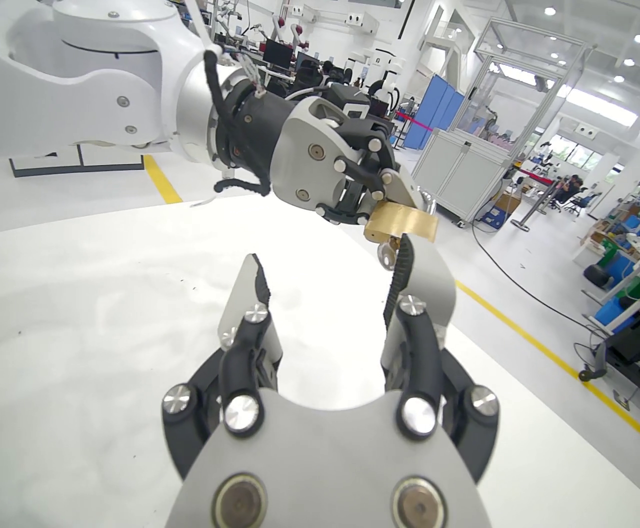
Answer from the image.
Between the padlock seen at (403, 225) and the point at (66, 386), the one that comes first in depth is the padlock seen at (403, 225).
